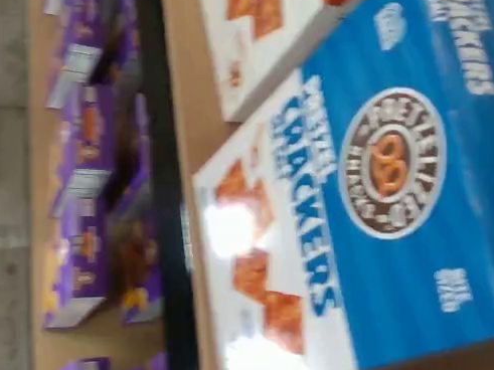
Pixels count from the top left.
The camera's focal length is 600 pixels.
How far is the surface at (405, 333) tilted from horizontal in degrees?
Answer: 89°
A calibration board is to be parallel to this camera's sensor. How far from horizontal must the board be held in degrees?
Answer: 35°
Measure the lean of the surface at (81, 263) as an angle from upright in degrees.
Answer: 88°
